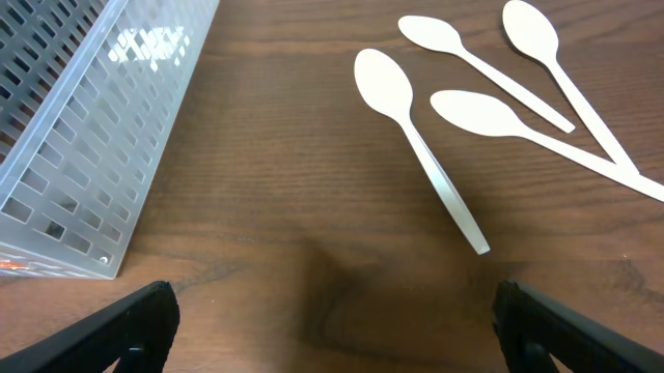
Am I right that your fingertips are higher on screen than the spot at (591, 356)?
yes
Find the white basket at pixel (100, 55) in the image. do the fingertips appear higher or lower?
lower
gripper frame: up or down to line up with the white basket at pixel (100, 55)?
up
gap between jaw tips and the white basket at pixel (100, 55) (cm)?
17.9
